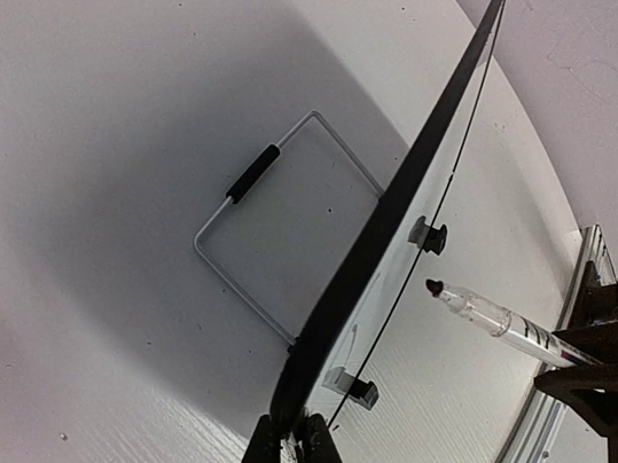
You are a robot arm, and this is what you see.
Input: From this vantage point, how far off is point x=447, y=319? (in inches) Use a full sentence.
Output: From where the picture was taken, point x=447, y=319 is about 14.0in away.
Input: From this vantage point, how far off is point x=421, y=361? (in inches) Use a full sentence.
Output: From where the picture was taken, point x=421, y=361 is about 12.8in away.
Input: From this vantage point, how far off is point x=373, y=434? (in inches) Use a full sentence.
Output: From where the picture was taken, point x=373, y=434 is about 11.1in away.
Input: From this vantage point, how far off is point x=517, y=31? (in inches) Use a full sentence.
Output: From where the picture was taken, point x=517, y=31 is about 22.3in away.
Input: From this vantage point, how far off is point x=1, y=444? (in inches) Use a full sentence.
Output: From where the picture was taken, point x=1, y=444 is about 5.8in away.
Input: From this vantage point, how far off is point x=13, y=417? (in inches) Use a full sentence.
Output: From where the picture was taken, point x=13, y=417 is about 6.2in away.
